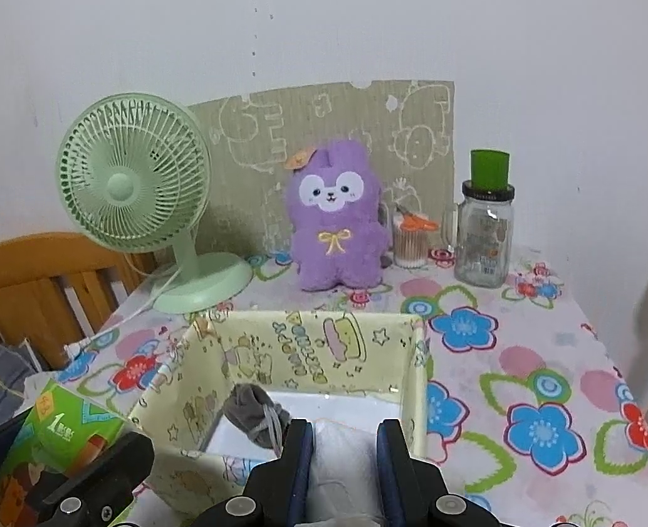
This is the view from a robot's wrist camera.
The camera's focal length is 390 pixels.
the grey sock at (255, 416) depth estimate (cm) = 28.0
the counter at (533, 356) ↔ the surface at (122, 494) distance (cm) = 41.1
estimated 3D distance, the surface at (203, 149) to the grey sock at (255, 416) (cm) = 31.6
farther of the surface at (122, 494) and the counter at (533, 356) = counter at (533, 356)
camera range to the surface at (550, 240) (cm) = 60.8
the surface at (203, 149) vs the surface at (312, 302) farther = surface at (312, 302)
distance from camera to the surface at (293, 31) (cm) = 52.6
